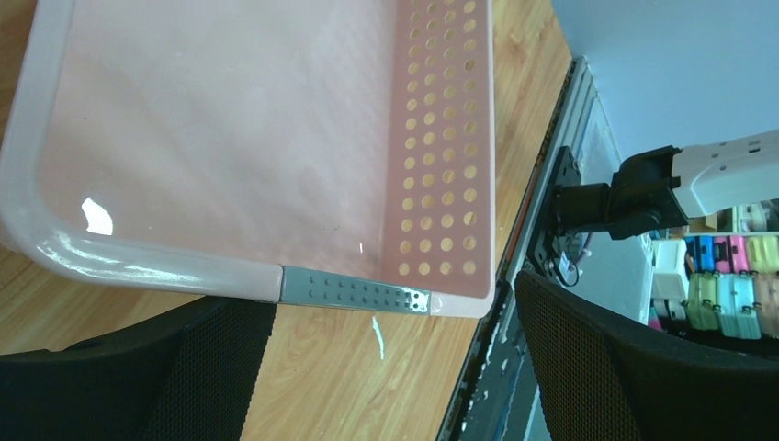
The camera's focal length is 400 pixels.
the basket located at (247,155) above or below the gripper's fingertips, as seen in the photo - Above.
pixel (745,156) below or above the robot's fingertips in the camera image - Above.
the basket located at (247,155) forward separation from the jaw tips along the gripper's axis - 8 cm.
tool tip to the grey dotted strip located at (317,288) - 3 cm.
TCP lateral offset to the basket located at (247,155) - Left by 8 cm.
